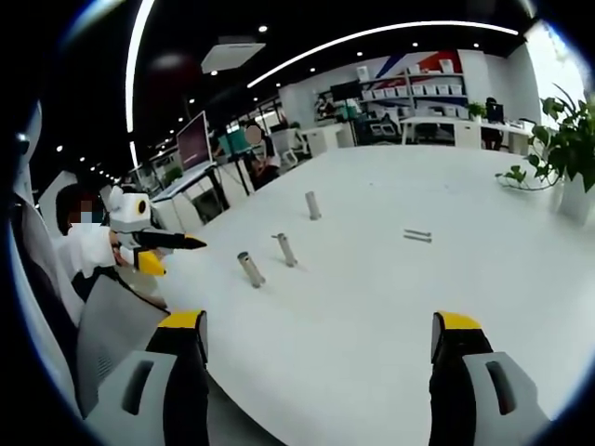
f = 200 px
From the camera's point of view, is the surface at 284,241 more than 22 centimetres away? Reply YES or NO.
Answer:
YES
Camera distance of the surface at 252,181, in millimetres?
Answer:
2433 millimetres
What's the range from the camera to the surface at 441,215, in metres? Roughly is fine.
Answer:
0.34 metres
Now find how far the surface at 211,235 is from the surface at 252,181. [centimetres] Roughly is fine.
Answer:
203 centimetres
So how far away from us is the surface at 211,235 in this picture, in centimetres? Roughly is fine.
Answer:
55 centimetres
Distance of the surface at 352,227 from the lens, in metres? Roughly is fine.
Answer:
0.40 metres
